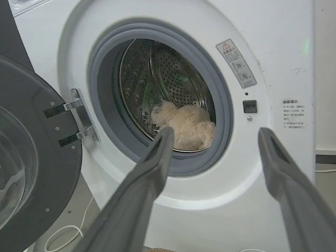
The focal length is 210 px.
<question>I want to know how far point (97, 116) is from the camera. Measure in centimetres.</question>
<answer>About 55.3 cm</answer>
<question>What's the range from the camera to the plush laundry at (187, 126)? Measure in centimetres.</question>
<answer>About 54.5 cm</answer>
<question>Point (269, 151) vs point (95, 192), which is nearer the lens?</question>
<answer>Point (269, 151)</answer>
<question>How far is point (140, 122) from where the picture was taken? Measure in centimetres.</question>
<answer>About 62.3 cm</answer>
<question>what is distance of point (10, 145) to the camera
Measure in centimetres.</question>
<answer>About 44.7 cm</answer>
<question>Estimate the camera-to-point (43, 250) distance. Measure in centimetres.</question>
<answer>About 87.7 cm</answer>
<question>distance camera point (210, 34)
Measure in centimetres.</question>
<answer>About 32.1 cm</answer>
